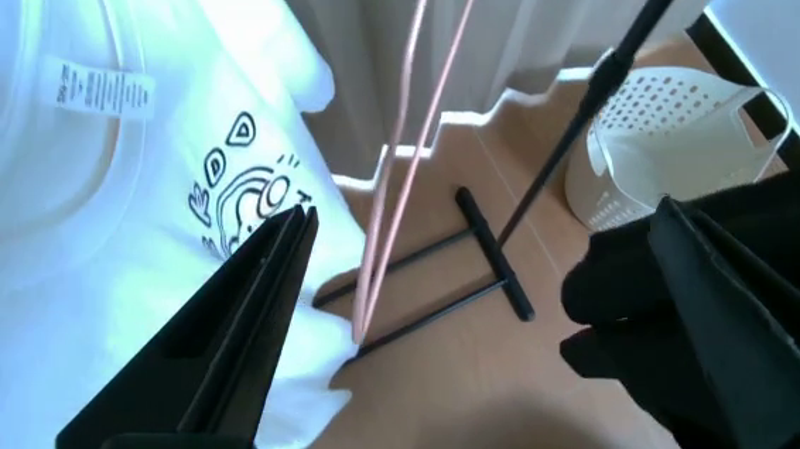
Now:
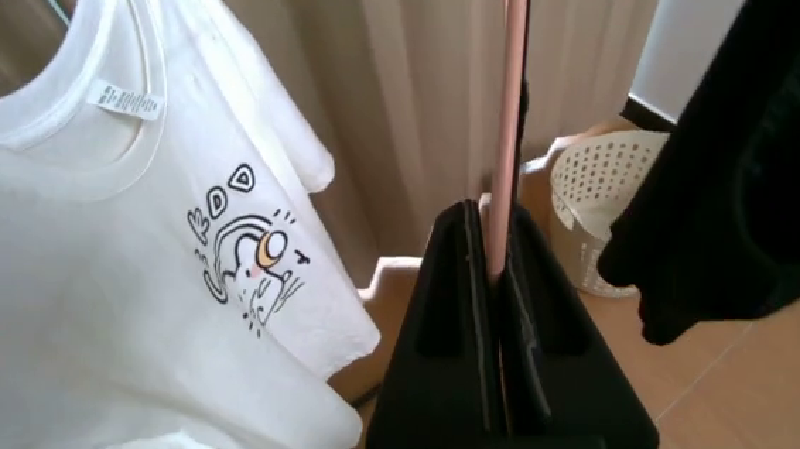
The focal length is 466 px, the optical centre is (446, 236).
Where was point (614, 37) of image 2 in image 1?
out of view
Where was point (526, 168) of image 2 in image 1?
[561, 76]
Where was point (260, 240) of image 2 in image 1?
[262, 192]
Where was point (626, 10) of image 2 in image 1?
out of view
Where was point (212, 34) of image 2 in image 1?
out of view
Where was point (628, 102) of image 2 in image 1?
[700, 18]
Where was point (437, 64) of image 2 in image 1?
out of view
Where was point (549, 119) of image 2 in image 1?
[607, 25]
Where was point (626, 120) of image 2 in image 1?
[688, 37]
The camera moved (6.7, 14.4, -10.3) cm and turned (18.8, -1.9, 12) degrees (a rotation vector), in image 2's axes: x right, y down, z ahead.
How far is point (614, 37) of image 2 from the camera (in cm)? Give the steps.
In image 1: out of view, so can't triangulate
Estimated depth ≈ 135.7 cm
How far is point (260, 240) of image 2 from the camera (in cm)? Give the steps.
In image 1: (262, 192)
Lens distortion: small
With the camera's turn undone = (262, 192) rotated by (-18.8, 1.9, -12) degrees = (284, 385)
Disparity in y = 385 - 240 = 145 px
Pixels from centre = 385 - 236 = 149 px
Depth = (focal length · move down - pixels from centre · move ahead) / disparity = (466 · 14.4 - 149 · (-10.3)) / 145 = (6710.4 - (-1534.7)) / 145 = 8245.1 / 145 = 56.9 cm
